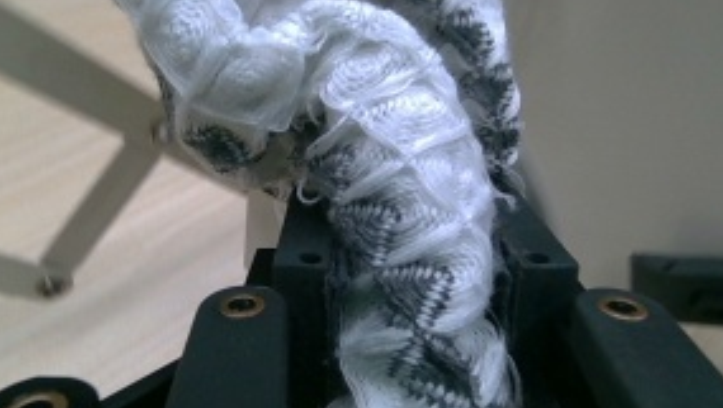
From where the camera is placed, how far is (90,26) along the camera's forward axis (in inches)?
14.33

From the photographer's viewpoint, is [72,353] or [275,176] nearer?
[275,176]

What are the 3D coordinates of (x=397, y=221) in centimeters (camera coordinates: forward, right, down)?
(7.6, 0.5, 0.2)

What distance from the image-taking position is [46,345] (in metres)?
0.212

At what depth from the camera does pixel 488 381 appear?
7.2 cm

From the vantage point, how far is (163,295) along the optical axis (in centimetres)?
23.5

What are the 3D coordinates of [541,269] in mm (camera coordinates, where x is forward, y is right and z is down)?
(77, 25, 9)

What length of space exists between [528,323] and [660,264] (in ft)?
0.389

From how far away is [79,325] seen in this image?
219mm

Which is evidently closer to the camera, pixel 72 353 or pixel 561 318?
pixel 561 318

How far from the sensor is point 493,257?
82 millimetres

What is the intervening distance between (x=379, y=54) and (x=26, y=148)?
26.6 cm

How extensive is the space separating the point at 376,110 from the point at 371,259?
0.069ft

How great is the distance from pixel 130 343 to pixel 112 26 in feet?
0.801

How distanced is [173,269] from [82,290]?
3.7 centimetres

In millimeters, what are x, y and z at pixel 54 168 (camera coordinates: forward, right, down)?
(274, -155, -18)

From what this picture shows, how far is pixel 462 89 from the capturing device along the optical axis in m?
0.088

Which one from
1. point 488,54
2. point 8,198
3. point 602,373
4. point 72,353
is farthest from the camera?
point 8,198

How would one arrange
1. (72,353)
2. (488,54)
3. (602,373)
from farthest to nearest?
1. (72,353)
2. (488,54)
3. (602,373)

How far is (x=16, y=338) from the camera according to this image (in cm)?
21.2

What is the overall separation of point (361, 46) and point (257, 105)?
0.058ft

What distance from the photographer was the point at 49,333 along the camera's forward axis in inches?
8.48

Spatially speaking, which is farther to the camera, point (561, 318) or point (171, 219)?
point (171, 219)
